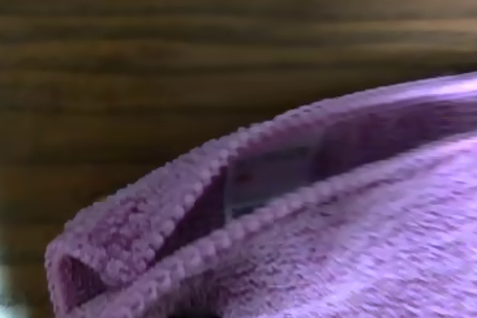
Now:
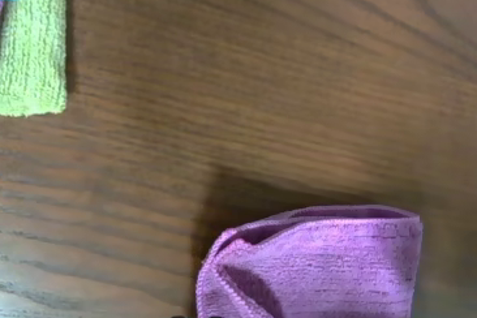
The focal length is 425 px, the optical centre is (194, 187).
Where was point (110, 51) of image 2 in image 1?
out of view
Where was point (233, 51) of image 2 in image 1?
out of view
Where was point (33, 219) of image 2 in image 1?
out of view
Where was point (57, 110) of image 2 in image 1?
out of view
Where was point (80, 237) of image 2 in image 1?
out of view
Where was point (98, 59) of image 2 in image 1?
out of view
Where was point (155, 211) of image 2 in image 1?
out of view
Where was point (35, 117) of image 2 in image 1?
out of view
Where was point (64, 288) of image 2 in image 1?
out of view
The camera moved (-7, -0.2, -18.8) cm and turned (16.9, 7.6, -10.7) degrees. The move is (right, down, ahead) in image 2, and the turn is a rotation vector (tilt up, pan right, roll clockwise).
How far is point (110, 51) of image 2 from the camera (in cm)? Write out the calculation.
Same point in image 1: out of view, so can't triangulate
Depth by eye ≈ 24.2 cm
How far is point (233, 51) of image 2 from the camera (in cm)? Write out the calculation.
Same point in image 1: out of view, so can't triangulate
Depth by eye ≈ 26.3 cm
